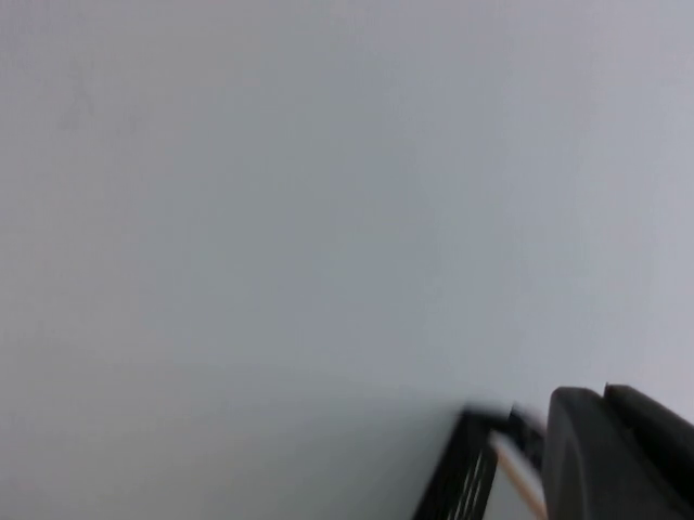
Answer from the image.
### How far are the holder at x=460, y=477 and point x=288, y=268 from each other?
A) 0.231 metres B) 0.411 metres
A

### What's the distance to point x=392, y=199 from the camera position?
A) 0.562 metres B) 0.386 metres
A

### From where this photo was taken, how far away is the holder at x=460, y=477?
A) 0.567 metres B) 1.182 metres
A

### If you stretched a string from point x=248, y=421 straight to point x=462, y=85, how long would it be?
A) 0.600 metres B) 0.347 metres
B

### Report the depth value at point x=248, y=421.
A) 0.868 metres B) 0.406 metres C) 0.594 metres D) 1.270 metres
C

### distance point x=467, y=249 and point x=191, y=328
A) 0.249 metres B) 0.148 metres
A

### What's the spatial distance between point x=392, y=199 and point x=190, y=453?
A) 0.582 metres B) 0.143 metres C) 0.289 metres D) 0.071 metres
C

